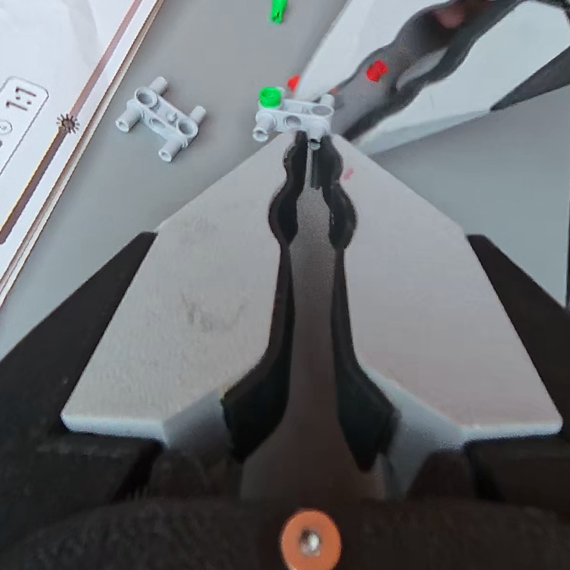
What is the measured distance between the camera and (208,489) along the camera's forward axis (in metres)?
0.065

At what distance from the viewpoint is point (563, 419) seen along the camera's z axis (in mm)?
68

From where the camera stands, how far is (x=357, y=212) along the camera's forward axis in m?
0.098

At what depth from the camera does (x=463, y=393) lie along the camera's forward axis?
7.1cm

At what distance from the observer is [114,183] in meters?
0.159

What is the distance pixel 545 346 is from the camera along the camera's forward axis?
75 millimetres

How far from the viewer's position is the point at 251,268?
0.089 m

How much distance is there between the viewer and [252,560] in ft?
0.181

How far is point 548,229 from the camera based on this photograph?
0.862 ft
